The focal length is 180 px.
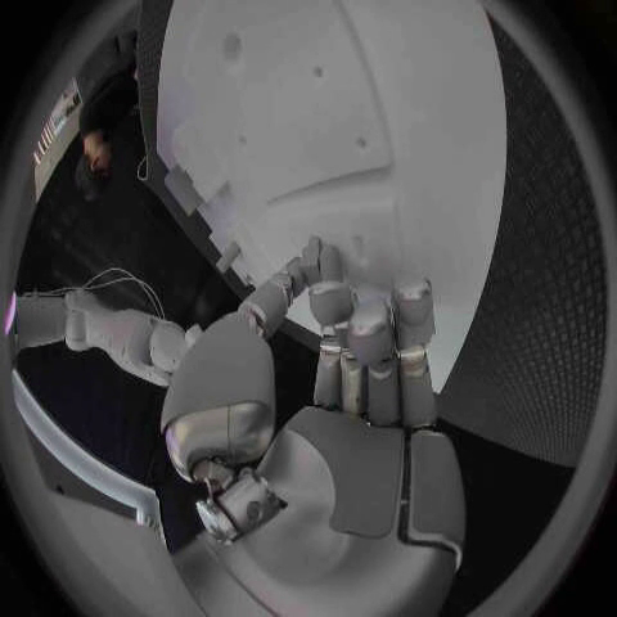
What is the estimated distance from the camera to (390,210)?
7.7 centimetres

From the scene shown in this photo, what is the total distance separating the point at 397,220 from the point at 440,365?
138 mm

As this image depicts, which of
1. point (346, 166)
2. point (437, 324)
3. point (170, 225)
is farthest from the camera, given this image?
point (170, 225)

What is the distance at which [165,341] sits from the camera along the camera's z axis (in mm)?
255

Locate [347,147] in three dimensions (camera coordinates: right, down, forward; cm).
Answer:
(1.7, -5.9, 6.6)

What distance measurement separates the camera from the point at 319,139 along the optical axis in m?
0.07

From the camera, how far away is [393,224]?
0.266 ft

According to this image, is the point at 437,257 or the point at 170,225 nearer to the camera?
the point at 437,257

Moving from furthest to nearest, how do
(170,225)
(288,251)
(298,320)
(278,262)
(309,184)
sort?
(170,225)
(298,320)
(278,262)
(288,251)
(309,184)

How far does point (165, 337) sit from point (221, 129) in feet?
0.98

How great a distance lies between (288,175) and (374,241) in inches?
2.45

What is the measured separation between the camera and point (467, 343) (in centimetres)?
11.1

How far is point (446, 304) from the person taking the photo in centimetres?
9.9

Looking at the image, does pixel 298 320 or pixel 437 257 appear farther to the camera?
pixel 298 320

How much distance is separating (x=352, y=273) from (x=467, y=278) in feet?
0.26

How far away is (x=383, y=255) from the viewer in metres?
0.10

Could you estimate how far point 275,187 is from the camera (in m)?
0.11

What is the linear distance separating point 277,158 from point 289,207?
3.9cm

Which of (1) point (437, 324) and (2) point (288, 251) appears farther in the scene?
(2) point (288, 251)

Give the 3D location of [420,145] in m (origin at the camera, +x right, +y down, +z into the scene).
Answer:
(0.046, -0.055, 0.052)

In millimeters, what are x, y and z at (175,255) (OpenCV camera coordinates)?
(-459, -149, 480)

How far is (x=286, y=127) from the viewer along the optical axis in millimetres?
74

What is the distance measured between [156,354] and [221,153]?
0.955 ft
